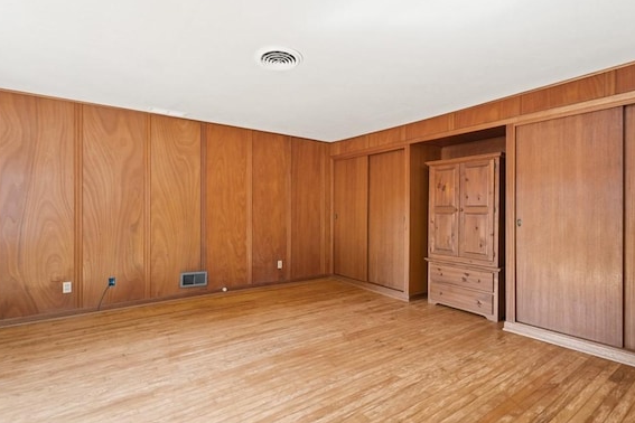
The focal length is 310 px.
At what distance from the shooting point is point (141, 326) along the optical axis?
3132 millimetres

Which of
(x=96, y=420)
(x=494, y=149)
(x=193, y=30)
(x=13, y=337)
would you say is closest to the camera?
(x=96, y=420)

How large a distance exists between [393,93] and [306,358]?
2.62m

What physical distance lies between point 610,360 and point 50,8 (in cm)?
462

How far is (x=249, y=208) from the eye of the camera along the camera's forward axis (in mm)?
4685

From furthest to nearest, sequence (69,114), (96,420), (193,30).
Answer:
(69,114) → (193,30) → (96,420)

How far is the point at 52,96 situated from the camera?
3.26 m

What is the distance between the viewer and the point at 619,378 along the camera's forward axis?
2281 mm

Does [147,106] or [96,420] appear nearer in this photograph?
[96,420]

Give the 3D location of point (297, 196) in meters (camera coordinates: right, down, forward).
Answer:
(-0.34, -0.25, 5.22)

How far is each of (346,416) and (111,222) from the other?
11.0 feet

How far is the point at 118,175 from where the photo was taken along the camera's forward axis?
12.1ft

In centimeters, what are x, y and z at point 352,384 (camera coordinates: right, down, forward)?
(23, 117, 212)

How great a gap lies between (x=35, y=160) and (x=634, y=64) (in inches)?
216

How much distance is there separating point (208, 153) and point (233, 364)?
2.90 metres

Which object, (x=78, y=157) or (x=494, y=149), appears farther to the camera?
(x=494, y=149)

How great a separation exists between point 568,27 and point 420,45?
889mm

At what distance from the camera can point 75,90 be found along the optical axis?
3.07 metres

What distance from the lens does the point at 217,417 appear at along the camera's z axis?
5.73ft

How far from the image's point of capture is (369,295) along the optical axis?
4.44m

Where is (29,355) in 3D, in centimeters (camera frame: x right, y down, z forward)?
(-232, 116, 245)

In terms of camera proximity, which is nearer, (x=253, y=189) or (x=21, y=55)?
(x=21, y=55)

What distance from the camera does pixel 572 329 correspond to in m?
2.84
